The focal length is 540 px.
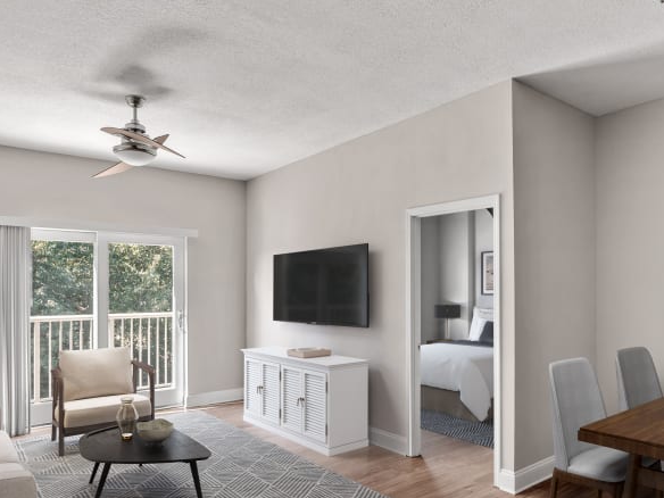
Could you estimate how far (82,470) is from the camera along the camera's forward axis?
426 cm

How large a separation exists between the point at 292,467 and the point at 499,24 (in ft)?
10.9

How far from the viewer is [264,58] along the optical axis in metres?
3.44

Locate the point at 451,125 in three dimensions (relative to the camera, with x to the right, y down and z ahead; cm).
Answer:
(92, -93, 402)

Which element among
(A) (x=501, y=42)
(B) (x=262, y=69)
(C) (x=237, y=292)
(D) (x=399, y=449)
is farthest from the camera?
(C) (x=237, y=292)

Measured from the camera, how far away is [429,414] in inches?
219

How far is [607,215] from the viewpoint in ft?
13.1

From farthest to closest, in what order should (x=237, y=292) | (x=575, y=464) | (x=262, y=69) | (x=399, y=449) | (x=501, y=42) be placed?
(x=237, y=292), (x=399, y=449), (x=262, y=69), (x=501, y=42), (x=575, y=464)

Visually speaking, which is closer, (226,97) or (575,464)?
(575,464)

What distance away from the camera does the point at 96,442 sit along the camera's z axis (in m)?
3.71

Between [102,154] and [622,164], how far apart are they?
4.94 meters

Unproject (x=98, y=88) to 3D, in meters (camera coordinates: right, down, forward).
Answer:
(-1.58, -1.10, 4.04)

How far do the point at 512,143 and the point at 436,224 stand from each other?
4.60m

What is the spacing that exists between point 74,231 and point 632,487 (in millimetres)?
5625

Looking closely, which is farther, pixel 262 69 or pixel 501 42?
pixel 262 69

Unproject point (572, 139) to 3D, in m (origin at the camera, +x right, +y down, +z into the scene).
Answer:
(1.85, -0.84, 3.95)

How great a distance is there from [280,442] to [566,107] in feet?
12.1

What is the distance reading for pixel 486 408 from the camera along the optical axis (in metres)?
4.79

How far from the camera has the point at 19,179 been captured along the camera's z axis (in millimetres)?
5720

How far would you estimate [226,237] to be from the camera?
6827 millimetres

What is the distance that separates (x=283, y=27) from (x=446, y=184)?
167cm

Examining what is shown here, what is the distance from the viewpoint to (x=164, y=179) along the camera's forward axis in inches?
254
